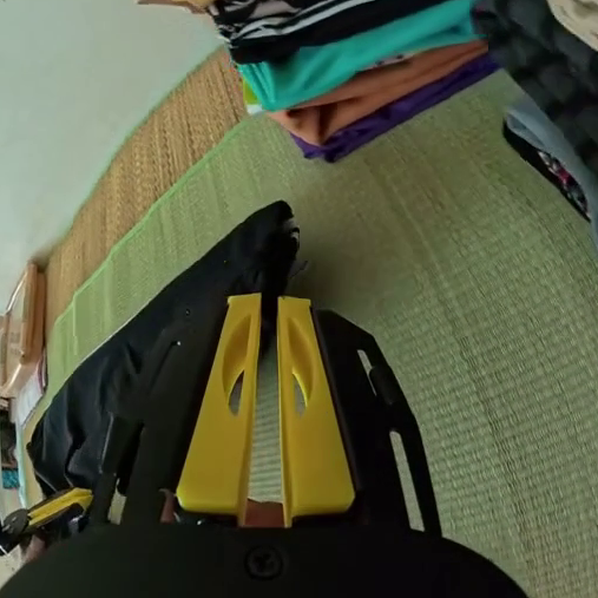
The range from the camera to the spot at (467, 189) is 30.1 centimetres.
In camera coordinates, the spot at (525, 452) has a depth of 22.4 centimetres.
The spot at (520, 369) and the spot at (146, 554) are 29.5 centimetres apart.
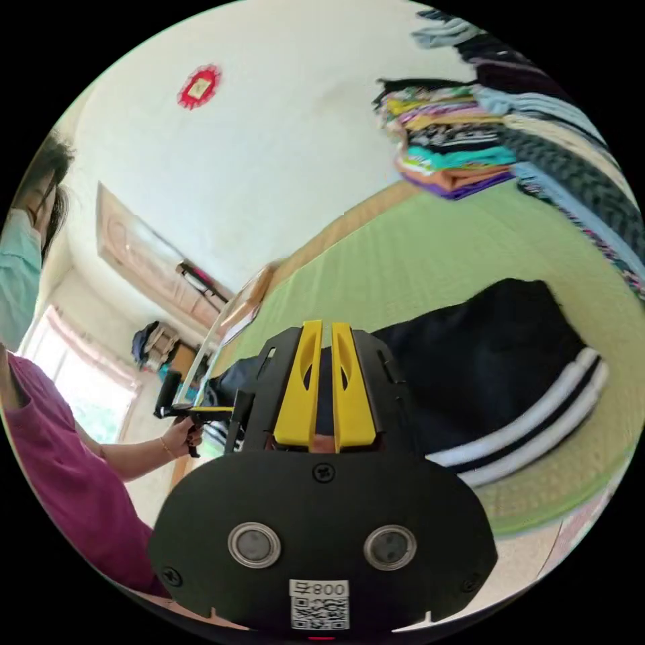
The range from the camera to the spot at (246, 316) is 112.1 centimetres.
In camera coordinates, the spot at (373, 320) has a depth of 39.9 centimetres.
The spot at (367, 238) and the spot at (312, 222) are 59.2 centimetres apart.
